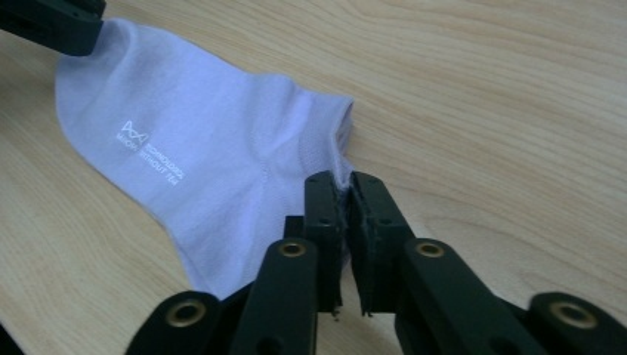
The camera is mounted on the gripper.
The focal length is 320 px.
**Could you estimate how far point 292,238 is from the camera? In inches, please. Format: JSON**
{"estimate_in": 2.9}

**So how far away from us is point 388,215 in this picture? In inches, please. Format: JSON**
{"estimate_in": 3.1}

**Tell me the distance from the camera to point 83,275. In inches, please. Format: JSON**
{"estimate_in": 5.3}

**closest to cam between point 58,157 and point 561,255? Format: JSON**
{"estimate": "point 561,255"}

**Need to know how much deeper point 598,28 is than point 320,339. In inches, please. Format: JSON**
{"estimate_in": 1.8}

**how far is it point 320,339 to point 292,238
In inches, please. Format: JSON**
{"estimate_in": 2.4}

